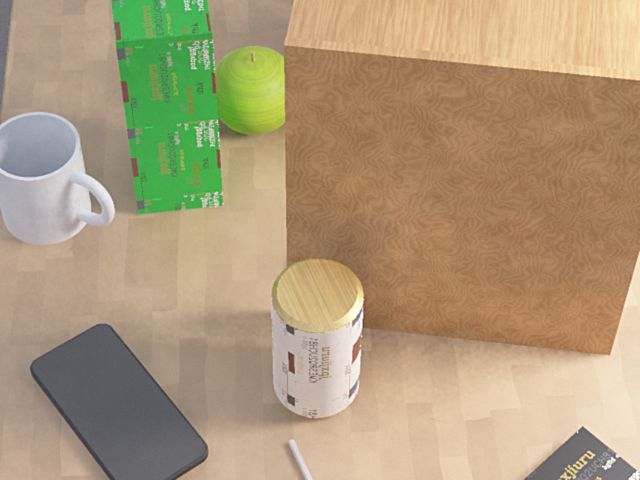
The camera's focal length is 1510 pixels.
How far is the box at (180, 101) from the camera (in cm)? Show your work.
Physical size ≈ 7.2 cm
Edges: (124, 107), (216, 98)
Size in pixels = √((216 - 124)² + (107 - 98)²) = 92 px
Distance from the camera = focal length × physical size / size in pixels = 1510 × 7.2 / 92 = 118.2 cm
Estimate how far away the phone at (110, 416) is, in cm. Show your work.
Physical size ≈ 7.4 cm
Edges: (80, 440), (156, 382)
Size in pixels = √((156 - 80)² + (440 - 382)²) = 96 px
Distance from the camera = focal length × physical size / size in pixels = 1510 × 7.4 / 96 = 116.4 cm
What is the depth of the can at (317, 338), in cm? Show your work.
Physical size ≈ 6.4 cm
Edges: (272, 338), (360, 338)
Size in pixels = 360 - 272 = 88 px
Distance from the camera = focal length × physical size / size in pixels = 1510 × 6.4 / 88 = 109.8 cm
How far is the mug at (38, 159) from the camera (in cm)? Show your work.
Physical size ≈ 11.0 cm
Edges: (21, 114), (68, 238)
Size in pixels = √((68 - 21)² + (238 - 114)²) = 133 px
Distance from the camera = focal length × physical size / size in pixels = 1510 × 11.0 / 133 = 124.9 cm
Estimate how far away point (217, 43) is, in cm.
140.9
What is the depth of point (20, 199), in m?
1.215
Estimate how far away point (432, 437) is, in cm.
114.7
